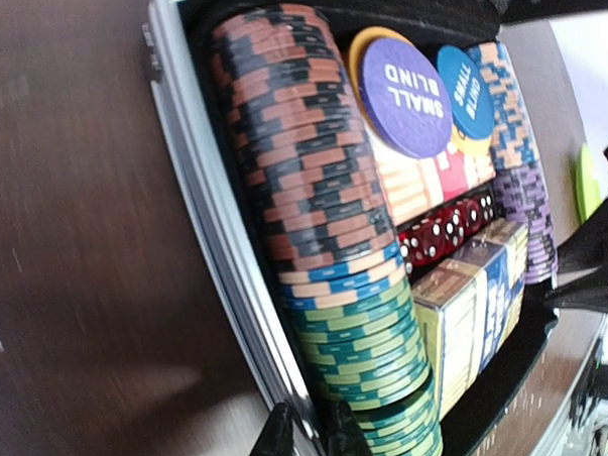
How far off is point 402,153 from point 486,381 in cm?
12.7

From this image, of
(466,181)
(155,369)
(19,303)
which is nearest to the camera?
(19,303)

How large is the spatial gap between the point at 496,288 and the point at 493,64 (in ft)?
0.375

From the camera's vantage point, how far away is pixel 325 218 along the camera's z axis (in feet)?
0.263

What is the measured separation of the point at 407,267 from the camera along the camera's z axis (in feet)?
0.396

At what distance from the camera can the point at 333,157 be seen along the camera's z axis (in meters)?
0.080

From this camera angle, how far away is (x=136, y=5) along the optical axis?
0.096m

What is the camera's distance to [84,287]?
0.277 ft

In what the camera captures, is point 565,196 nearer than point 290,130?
No

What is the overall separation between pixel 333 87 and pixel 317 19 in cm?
2.2

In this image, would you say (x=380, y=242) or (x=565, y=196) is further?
(x=565, y=196)

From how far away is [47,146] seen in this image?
0.265 ft

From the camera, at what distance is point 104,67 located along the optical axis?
0.297ft

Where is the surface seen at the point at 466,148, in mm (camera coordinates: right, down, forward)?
(72, -36, 137)

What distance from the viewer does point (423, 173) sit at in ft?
0.394

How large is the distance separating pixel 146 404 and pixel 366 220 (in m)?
0.087

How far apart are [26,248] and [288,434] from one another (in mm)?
90

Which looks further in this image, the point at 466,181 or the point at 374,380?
the point at 466,181

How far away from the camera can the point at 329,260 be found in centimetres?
8.1

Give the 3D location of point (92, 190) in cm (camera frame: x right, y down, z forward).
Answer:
(-6.3, -1.2, 8.8)

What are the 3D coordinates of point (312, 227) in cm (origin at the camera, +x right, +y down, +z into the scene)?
(0.2, 0.0, 8.0)

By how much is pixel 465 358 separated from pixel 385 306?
0.069 metres

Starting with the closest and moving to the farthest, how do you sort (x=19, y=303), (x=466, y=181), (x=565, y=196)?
(x=19, y=303) < (x=466, y=181) < (x=565, y=196)
